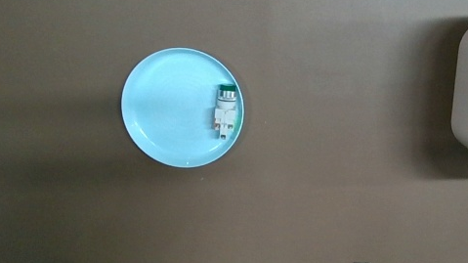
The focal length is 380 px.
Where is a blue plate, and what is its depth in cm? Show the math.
Pixel: (160, 111)
Endpoints: (121, 108), (243, 108)
Apparent size = 243 - 121 = 122 px
Physical size: about 18.6 cm
Distance = focal length * physical size / apparent size = 380 * 18.6 / 122 = 57.9 cm
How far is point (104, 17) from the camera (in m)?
0.55
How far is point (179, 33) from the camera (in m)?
0.56
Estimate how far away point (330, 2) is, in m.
0.55
